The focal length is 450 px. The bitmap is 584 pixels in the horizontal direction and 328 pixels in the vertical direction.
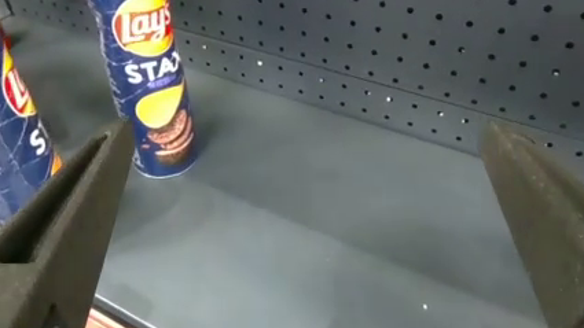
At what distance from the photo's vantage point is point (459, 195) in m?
0.421

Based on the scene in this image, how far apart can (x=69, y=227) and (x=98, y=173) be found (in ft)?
0.056

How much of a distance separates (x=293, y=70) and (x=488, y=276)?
272 mm

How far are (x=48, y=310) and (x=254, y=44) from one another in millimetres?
441

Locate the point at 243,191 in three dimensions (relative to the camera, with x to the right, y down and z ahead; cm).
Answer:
(-4.5, 2.6, 41.7)

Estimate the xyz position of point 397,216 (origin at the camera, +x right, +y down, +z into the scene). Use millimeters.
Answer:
(91, 46, 402)

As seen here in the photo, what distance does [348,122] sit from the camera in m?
0.486

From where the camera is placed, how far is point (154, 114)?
1.208 feet

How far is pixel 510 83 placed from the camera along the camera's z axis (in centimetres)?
39.6

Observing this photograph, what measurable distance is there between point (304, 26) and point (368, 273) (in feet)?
0.797

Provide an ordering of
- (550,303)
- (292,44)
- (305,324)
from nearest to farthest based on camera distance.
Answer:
(550,303) < (305,324) < (292,44)

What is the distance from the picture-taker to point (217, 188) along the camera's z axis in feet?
1.368

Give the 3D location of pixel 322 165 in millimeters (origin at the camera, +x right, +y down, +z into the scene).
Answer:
(28, 2, 442)

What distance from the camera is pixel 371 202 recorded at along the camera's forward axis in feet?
1.353

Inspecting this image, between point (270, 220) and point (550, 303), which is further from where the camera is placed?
point (270, 220)

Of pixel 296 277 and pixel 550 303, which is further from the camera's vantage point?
pixel 296 277

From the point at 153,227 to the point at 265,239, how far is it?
0.320 ft

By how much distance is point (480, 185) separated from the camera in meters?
0.429

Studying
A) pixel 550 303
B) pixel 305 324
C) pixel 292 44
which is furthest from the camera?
pixel 292 44

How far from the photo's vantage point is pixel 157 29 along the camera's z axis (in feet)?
1.048

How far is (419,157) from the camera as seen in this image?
0.453m

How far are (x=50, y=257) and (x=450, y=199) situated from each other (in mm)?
386

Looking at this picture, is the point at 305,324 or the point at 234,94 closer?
the point at 305,324
